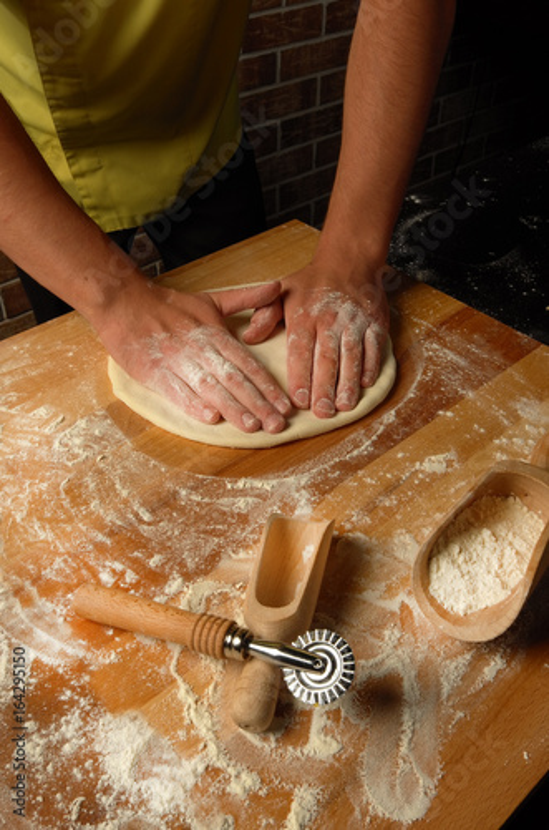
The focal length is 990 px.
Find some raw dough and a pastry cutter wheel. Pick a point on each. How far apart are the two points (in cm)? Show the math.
Raw dough: at (231, 432), depth ≈ 83.6 cm
Pastry cutter wheel: at (226, 638), depth ≈ 63.6 cm
Offset in the image plane ≈ 12.9 cm
Depth offset = 83.6 - 63.6 = 20.0 cm
Straight-line distance = sqrt(offset in the image plane^2 + depth offset^2) = sqrt(12.9^2 + 20.0^2) = 23.8 cm
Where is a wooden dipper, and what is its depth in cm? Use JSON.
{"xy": [279, 606], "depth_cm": 68.3}
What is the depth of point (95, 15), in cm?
90.2
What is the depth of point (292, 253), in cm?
106.0
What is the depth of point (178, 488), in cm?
80.1
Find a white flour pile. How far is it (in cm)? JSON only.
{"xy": [483, 553], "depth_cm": 71.4}
